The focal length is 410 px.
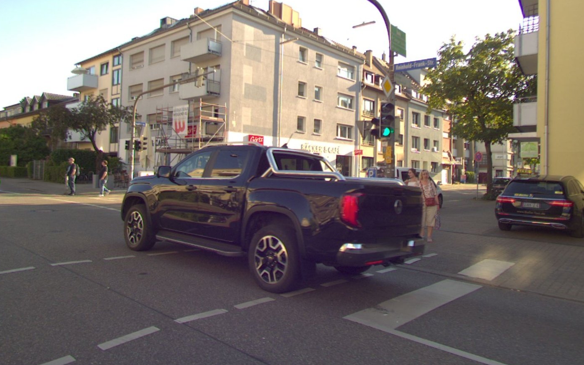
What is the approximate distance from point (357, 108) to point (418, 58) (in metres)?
31.1

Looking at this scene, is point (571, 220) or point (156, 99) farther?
point (156, 99)

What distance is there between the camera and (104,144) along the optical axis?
4076cm

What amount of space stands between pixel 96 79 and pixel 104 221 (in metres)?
37.0

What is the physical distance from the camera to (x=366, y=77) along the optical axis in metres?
41.9

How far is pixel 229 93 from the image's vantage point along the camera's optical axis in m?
28.1

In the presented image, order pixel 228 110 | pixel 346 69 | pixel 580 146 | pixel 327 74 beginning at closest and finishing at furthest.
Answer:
pixel 580 146 → pixel 228 110 → pixel 327 74 → pixel 346 69

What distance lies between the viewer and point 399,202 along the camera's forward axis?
3.91 meters

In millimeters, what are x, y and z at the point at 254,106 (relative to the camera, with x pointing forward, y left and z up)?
(29822, 2717, 5397)

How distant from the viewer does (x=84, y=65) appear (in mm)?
44498

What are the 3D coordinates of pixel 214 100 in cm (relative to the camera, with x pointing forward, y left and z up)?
(2910, 554, 566)

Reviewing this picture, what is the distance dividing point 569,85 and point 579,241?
27.8ft

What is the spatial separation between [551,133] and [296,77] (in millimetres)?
20913

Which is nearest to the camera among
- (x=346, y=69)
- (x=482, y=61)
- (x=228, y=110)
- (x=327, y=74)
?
(x=482, y=61)

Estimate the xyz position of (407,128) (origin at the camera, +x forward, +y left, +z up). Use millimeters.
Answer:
(48133, -13504, 6188)

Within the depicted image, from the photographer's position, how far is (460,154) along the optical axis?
6862cm

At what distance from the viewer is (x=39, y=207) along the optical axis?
13.3 metres

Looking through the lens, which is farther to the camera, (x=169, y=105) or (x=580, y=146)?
(x=169, y=105)

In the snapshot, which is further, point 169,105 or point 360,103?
point 360,103

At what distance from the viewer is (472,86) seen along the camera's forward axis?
75.3 ft

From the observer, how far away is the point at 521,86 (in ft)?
84.6

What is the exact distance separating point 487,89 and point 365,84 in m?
16.9

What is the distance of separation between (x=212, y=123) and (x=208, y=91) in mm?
2514
